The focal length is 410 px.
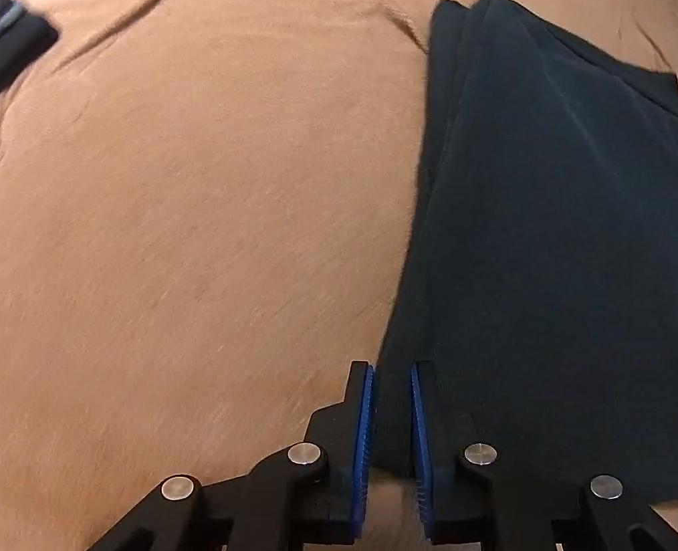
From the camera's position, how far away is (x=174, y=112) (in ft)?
0.520

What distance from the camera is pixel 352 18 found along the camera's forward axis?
0.206 m

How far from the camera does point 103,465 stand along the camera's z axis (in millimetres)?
103

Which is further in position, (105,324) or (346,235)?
(346,235)

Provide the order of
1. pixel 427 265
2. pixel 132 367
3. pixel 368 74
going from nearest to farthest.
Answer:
pixel 132 367 → pixel 427 265 → pixel 368 74

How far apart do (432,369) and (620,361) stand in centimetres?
9.3

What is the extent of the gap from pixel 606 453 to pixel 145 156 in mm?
215

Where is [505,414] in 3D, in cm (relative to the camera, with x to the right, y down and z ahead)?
(5.6, 4.8, 12.7)

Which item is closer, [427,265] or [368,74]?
[427,265]

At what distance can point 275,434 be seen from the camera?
0.117 metres

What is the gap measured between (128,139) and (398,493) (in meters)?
0.166

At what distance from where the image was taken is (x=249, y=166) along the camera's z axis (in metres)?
0.154

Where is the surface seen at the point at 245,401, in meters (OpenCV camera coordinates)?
(-0.029, 0.038, 0.120)

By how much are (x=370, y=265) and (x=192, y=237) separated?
0.064m

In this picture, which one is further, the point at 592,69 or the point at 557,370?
the point at 592,69

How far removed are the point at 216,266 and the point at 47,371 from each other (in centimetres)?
7.2

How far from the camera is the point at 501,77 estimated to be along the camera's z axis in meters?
0.188

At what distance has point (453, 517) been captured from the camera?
0.063m

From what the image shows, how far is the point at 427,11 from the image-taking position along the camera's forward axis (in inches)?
8.83

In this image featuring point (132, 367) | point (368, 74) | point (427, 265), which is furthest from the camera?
point (368, 74)

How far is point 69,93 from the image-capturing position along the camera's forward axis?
0.154m

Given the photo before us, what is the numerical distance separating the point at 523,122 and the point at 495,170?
41 mm

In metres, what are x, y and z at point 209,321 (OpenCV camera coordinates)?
(-0.042, 0.015, 0.128)
